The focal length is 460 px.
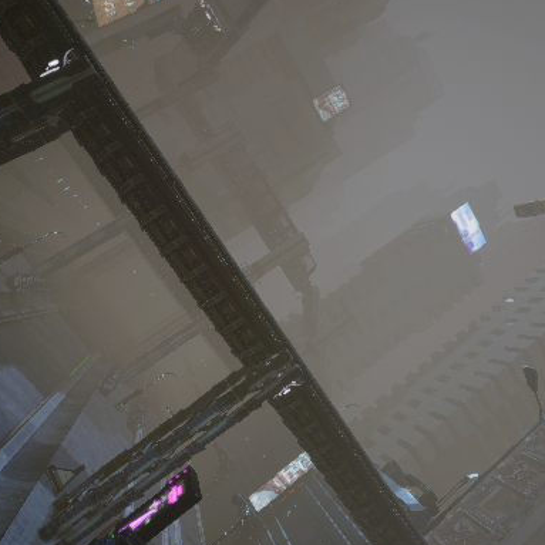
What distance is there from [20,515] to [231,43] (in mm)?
53464

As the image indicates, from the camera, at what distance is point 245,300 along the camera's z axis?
19.5 m

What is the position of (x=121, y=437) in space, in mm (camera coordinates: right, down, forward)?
(-11723, 13400, 37000)

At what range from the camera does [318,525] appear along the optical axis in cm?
2930

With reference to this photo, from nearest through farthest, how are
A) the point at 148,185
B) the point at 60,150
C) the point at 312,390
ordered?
the point at 148,185 < the point at 312,390 < the point at 60,150

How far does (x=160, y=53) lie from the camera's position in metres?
87.9

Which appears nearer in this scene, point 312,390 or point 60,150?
point 312,390

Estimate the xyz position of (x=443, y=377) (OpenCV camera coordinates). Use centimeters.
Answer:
(2626, 1628, 6509)

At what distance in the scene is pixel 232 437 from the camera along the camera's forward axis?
53.2 metres

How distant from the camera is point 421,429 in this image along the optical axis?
56.4m

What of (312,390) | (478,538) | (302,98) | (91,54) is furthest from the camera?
(302,98)

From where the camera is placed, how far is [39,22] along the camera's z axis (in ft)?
61.3

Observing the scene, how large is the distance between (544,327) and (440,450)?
23287 millimetres

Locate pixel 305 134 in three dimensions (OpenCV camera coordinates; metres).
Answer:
(6.45, -23.20, 83.25)

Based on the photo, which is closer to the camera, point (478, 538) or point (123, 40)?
point (478, 538)

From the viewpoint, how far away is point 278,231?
69510mm

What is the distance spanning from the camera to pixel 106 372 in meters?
49.4

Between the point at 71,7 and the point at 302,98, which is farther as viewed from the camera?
the point at 302,98

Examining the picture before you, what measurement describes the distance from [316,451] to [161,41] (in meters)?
84.8

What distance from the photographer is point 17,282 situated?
4153 centimetres

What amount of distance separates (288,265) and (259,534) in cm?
4314

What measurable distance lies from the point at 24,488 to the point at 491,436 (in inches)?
2174

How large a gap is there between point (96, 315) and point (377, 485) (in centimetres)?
6491
